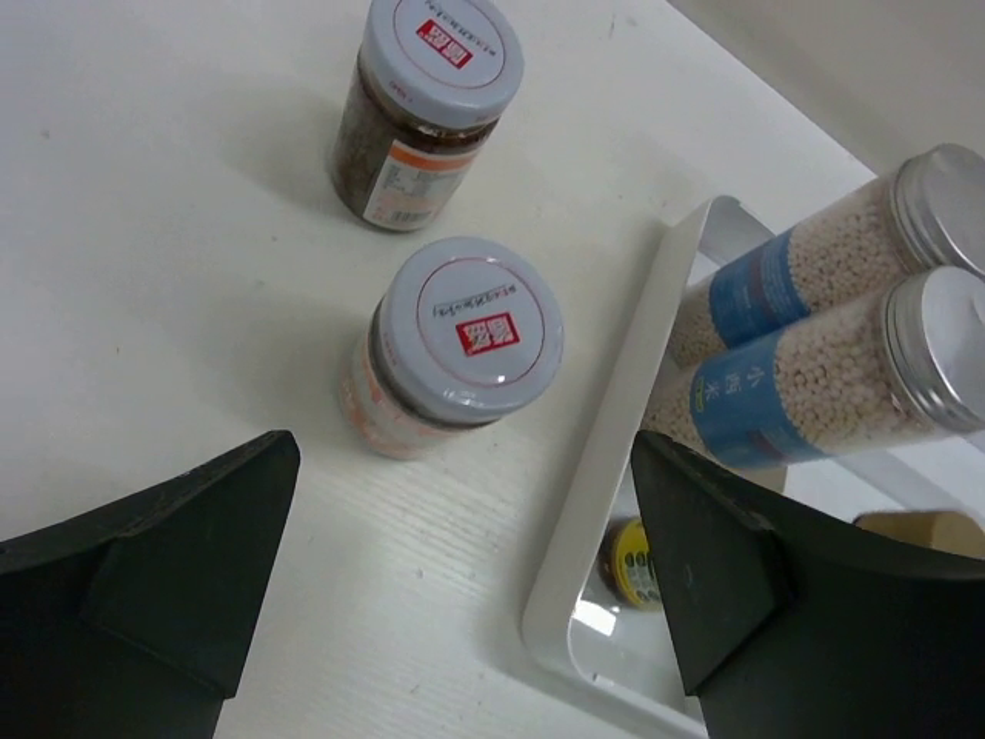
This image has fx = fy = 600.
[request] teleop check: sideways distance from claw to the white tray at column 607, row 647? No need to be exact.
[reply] That's 6 cm right.
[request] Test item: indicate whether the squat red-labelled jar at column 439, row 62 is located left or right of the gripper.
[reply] I'm going with left.
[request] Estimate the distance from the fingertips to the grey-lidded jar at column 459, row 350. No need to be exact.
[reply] It measures 5 cm.
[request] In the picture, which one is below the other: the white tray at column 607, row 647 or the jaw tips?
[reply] In the picture, the white tray at column 607, row 647 is below the jaw tips.
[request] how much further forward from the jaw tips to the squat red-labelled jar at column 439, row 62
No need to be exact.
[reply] 14 cm from the fingertips.
